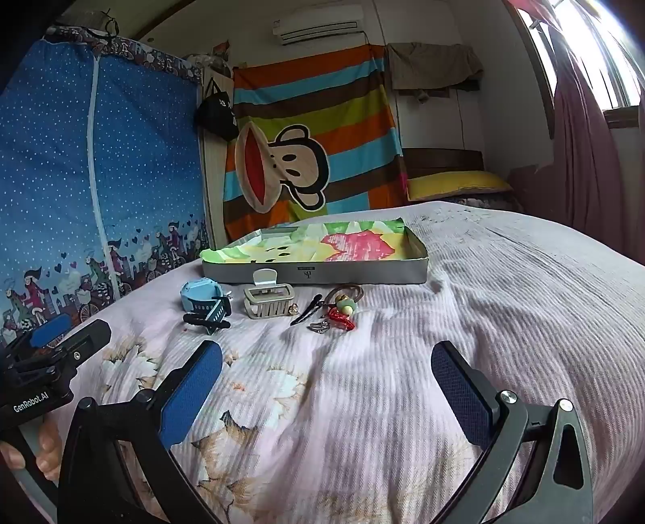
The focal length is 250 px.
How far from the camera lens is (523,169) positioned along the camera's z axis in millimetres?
1034

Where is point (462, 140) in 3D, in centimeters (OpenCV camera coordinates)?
(108.4, -102.1, 151.0)

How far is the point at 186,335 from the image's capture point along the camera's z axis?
0.721 ft

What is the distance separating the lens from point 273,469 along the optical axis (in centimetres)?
11.0

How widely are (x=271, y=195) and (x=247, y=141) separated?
49.1 cm

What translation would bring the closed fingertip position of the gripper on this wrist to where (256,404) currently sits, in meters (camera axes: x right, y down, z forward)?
(-0.047, 0.054, 0.018)

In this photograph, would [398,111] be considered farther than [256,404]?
Yes

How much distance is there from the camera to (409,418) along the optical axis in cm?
13.4

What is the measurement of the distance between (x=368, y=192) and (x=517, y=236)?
1351mm

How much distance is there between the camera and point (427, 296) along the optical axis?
0.263 m

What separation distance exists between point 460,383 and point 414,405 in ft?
0.273

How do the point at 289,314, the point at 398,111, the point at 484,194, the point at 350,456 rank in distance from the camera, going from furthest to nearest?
the point at 398,111, the point at 484,194, the point at 289,314, the point at 350,456

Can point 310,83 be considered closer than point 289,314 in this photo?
No

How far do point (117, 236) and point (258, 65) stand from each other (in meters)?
1.783

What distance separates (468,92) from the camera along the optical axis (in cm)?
137.4

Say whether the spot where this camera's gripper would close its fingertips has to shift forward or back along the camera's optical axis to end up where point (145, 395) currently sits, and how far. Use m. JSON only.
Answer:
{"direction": "back", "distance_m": 0.068}

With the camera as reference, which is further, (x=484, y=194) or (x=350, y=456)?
(x=484, y=194)

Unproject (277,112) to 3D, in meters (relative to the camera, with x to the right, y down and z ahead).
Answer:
(-0.361, -1.236, 1.609)

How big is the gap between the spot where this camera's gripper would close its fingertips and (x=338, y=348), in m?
0.079

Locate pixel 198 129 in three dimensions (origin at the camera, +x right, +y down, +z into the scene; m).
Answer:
(-0.769, -0.877, 1.202)

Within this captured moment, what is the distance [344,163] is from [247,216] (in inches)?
30.27

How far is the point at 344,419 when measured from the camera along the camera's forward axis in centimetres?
14.2

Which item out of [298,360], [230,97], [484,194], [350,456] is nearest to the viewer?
[350,456]

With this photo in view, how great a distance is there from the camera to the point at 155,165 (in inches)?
34.95

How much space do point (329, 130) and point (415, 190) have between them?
2.685ft

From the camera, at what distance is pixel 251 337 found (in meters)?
0.229

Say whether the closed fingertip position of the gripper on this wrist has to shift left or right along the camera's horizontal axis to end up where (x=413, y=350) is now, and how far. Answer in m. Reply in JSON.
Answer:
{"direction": "right", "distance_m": 0.076}
